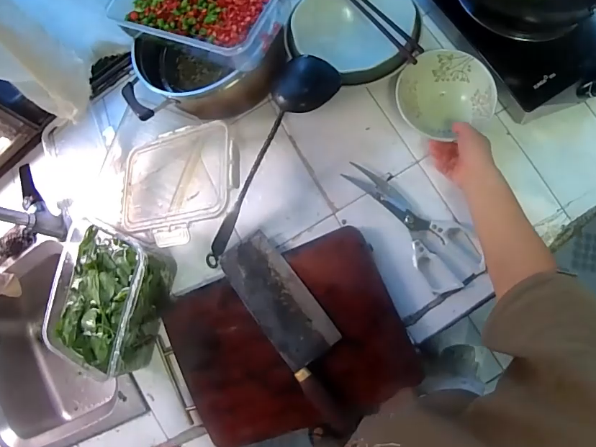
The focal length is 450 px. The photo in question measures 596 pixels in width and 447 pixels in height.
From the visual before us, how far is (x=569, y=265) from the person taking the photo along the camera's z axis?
1184 millimetres

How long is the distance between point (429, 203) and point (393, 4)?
305 mm

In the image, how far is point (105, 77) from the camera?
0.769 metres

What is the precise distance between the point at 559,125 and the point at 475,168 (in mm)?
226

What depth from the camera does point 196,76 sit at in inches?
28.52

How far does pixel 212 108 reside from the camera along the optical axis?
2.225ft

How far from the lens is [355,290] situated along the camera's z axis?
0.609 meters

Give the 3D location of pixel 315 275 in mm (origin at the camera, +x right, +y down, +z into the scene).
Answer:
(23, 74, 630)

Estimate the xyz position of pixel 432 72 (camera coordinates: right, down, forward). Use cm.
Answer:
(19.8, -22.6, 61.6)

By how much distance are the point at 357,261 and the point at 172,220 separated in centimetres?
27.7

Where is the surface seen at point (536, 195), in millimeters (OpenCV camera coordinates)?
(350, -35, 588)

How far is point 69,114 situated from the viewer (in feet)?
2.121

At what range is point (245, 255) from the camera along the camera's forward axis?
66.0cm

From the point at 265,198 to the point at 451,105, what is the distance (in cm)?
31.7

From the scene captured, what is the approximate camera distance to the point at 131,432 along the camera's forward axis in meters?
0.679

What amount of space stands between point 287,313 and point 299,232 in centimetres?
12.6

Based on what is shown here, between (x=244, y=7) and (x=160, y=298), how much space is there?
0.460 metres

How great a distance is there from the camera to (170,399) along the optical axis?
66.5 cm
